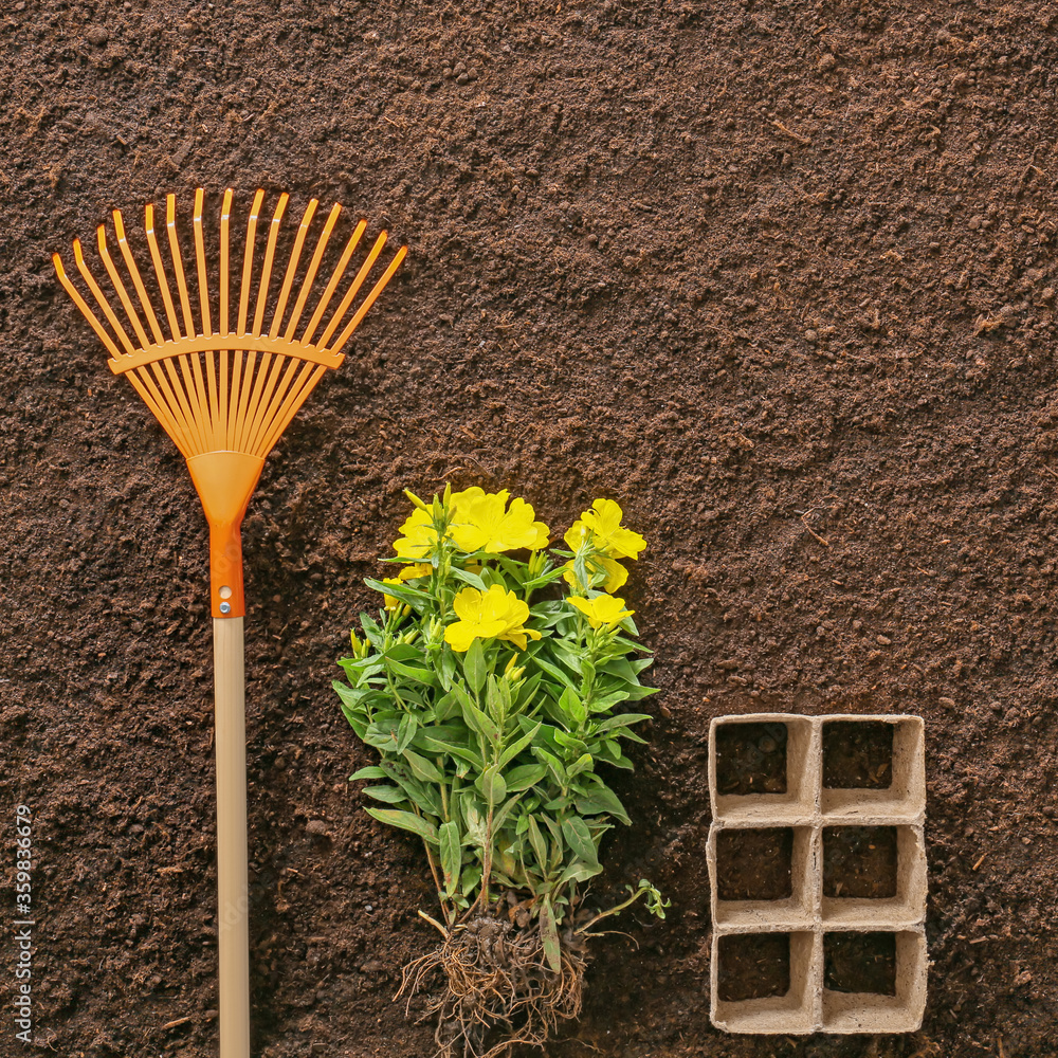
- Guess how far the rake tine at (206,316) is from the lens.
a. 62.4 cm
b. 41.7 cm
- a.
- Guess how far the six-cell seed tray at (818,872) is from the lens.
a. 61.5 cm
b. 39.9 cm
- a.
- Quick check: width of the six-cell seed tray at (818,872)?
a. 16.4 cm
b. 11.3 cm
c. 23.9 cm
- b.
